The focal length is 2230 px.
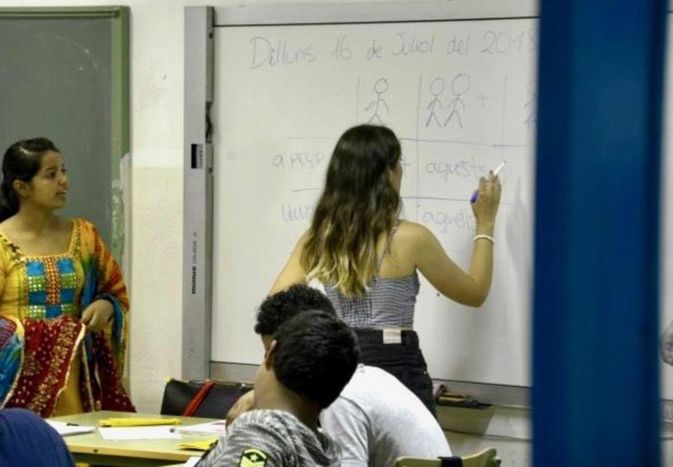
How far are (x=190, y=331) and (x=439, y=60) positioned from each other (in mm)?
1507

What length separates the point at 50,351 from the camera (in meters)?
7.35

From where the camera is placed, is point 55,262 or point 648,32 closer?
point 648,32

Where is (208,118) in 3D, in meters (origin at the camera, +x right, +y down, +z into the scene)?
(-0.46, -0.41, 7.97)

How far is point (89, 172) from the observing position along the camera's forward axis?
8465 millimetres

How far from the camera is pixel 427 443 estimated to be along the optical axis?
190 inches

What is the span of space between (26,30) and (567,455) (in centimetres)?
754

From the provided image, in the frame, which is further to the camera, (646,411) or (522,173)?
(522,173)

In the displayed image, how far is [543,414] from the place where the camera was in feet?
3.74

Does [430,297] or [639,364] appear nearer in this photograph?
[639,364]

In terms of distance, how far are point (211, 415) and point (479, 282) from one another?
103cm

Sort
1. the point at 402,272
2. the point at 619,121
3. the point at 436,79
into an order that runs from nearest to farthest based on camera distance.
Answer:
the point at 619,121
the point at 402,272
the point at 436,79

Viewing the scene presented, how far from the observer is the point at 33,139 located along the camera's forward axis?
775cm

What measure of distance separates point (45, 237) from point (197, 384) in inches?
28.3

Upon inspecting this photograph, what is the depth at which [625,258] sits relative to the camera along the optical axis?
3.71 feet

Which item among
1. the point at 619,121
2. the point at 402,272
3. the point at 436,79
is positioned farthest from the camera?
the point at 436,79

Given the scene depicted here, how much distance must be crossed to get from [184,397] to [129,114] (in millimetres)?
1310

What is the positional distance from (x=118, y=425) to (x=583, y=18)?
557 cm

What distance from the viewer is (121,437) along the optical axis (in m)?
6.29

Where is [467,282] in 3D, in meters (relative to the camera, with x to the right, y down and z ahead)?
(0.38, 0.14, 6.46)

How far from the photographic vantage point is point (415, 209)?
7.47 metres

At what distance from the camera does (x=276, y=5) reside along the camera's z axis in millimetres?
7755

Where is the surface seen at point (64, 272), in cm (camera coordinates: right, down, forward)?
(-92, 13, 750)
